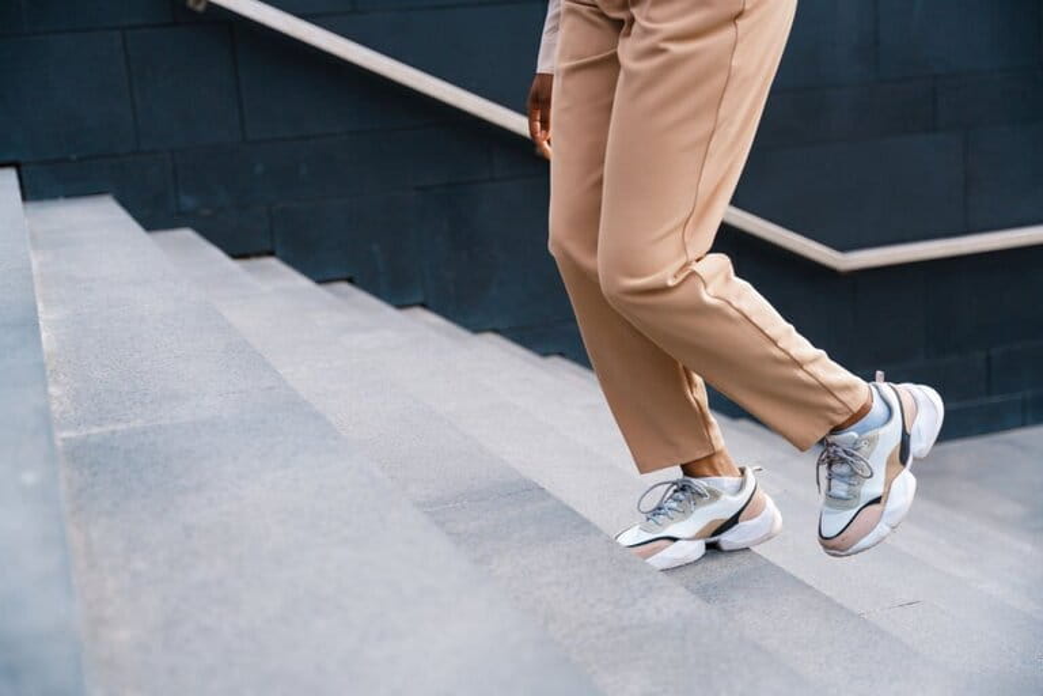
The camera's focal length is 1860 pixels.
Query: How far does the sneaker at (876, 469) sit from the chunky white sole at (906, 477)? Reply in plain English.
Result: I get 0.2 ft.
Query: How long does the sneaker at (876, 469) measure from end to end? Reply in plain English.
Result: Somewhere around 0.9 ft.
